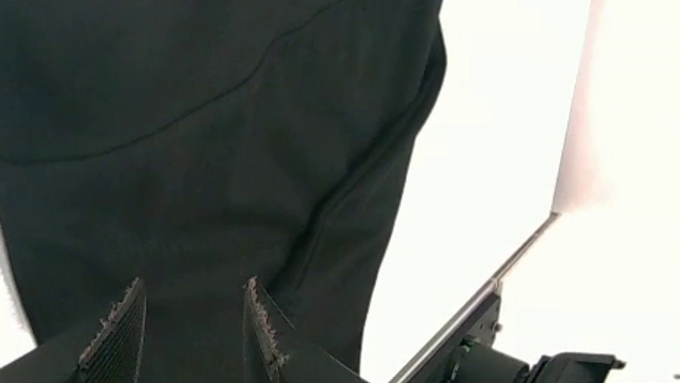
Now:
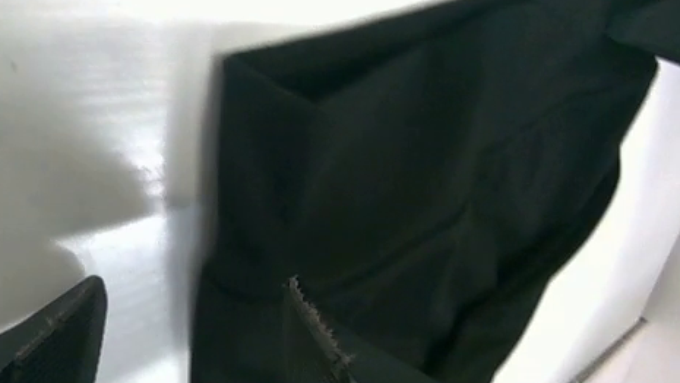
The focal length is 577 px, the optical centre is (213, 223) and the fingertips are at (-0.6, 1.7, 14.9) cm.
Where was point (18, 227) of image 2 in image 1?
out of view
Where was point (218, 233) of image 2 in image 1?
out of view
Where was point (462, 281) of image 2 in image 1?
[298, 172]
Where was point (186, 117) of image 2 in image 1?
out of view
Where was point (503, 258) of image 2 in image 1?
[353, 151]
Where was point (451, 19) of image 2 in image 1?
out of view
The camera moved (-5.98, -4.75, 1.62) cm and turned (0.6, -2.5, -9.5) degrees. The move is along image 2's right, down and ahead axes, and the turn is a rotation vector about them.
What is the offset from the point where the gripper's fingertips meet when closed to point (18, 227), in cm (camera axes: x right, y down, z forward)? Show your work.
Match in image 1: out of view, so can't triangulate
Depth ≈ 13.4 cm
Right of the camera = (x − centre x) × depth ÷ focal length = (18 − 213) × 13.4 ÷ 577 = -4.5 cm
Down from the camera = (y − centre y) × depth ÷ focal length = (227 − 223) × 13.4 ÷ 577 = 0.1 cm
From the fingertips = (right, down, depth) − fingertips = (-4.5, 0.1, 13.4) − (-0.6, 1.7, 14.9) = (-3.9, -1.6, -1.5) cm
Is that point where the fingertips would close? no
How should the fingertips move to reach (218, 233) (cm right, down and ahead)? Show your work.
Match in image 1: out of view, so can't triangulate
Depth ≈ 17.5 cm
Right of the camera = (x − centre x) × depth ÷ focal length = (218 − 213) × 17.5 ÷ 577 = 0.2 cm
Down from the camera = (y − centre y) × depth ÷ focal length = (233 − 223) × 17.5 ÷ 577 = 0.3 cm
From the fingertips = (right, down, depth) − fingertips = (0.2, 0.3, 17.5) − (-0.6, 1.7, 14.9) = (0.8, -1.4, 2.6) cm
Is that point where the fingertips would close? no
